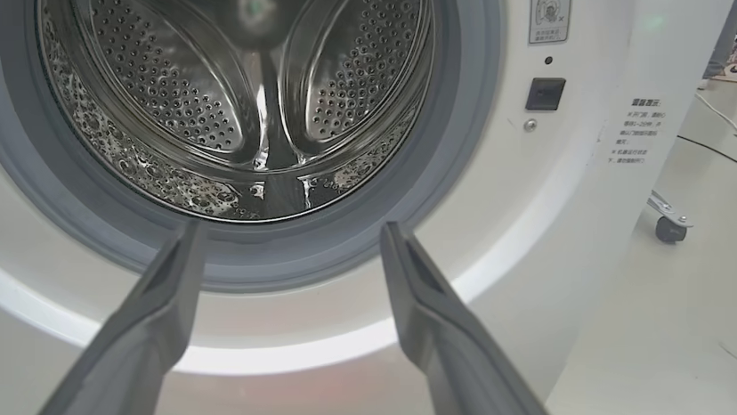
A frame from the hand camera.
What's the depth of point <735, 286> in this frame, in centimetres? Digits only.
92.3
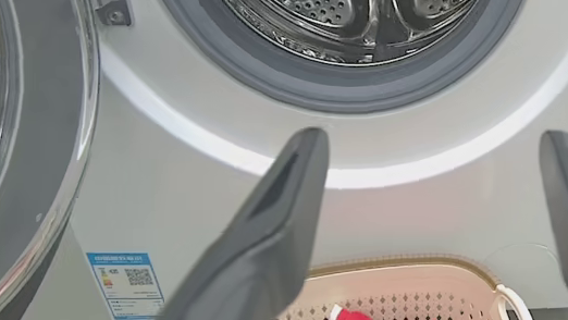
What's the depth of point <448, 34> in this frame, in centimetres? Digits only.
47.4
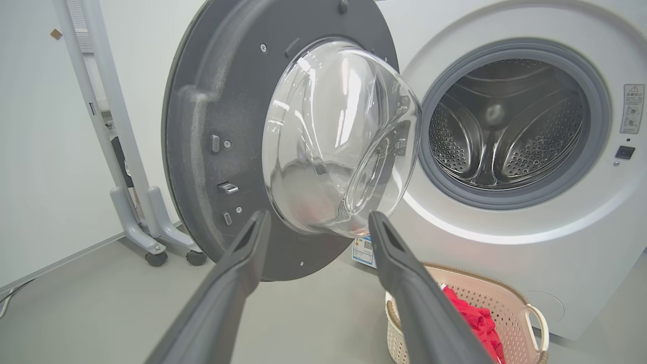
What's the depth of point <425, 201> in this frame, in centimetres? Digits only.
60.5
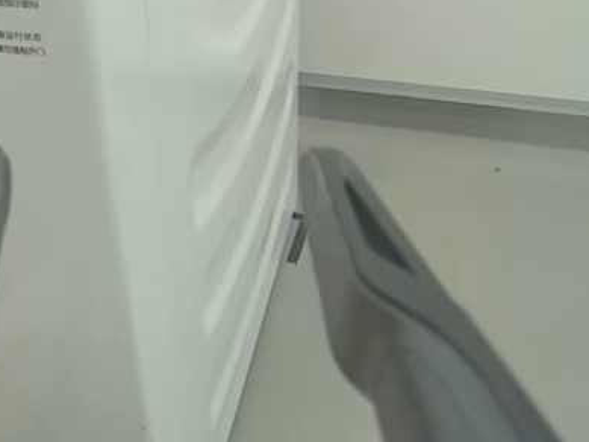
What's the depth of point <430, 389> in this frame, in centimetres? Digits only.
8.5
